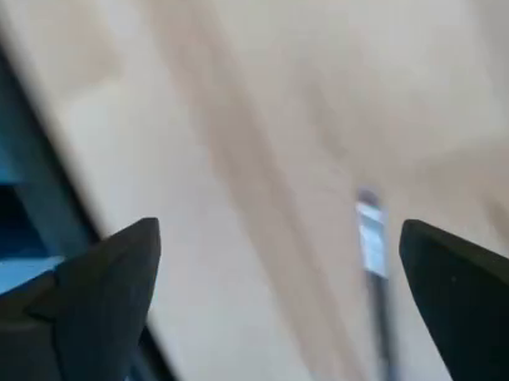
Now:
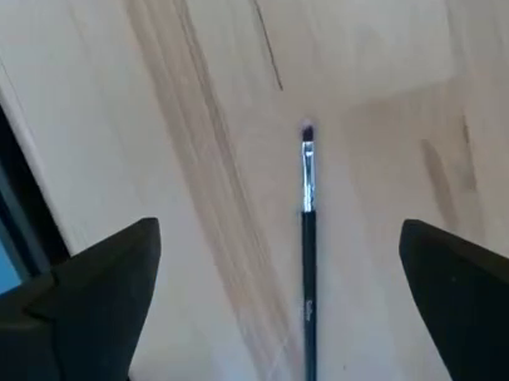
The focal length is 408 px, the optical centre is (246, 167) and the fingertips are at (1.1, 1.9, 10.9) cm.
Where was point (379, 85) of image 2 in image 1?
[434, 144]
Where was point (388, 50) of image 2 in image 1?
[437, 110]
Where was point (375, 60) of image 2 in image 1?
[426, 121]
